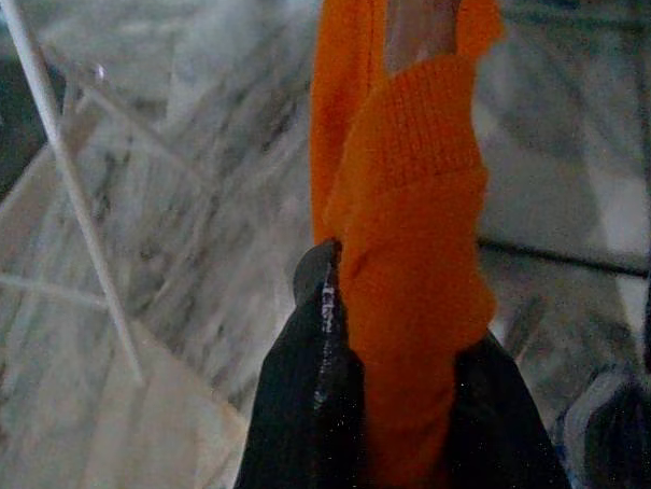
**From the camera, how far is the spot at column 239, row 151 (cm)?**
95.9 centimeters from the camera.

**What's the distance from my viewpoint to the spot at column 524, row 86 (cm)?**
Maybe 92.9 centimeters.

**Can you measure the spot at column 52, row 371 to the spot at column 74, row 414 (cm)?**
Around 9.8 centimeters.

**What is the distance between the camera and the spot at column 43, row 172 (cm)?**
Approximately 51.6 centimeters.

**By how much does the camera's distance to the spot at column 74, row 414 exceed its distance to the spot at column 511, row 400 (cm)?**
The spot at column 74, row 414 is farther by 72.1 centimeters.

